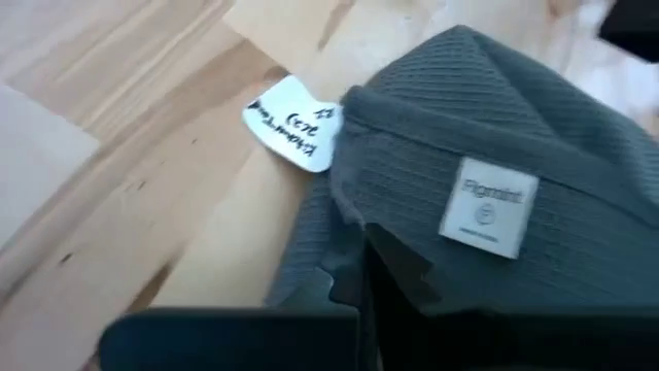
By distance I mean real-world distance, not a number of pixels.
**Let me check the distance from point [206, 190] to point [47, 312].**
2.3 in

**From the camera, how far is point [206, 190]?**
4.8 in

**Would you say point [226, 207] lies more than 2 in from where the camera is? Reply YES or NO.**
YES

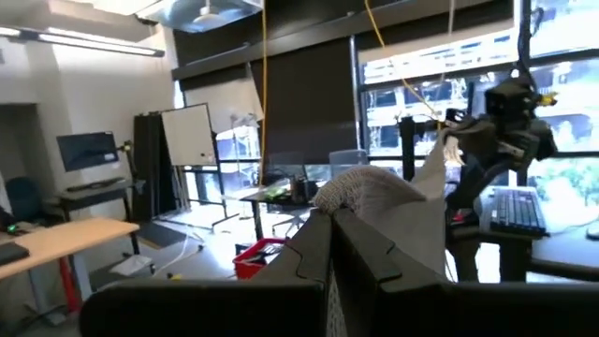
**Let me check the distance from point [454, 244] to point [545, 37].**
113.2 in

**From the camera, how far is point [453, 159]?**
19.7 in

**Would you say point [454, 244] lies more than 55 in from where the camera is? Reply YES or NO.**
NO

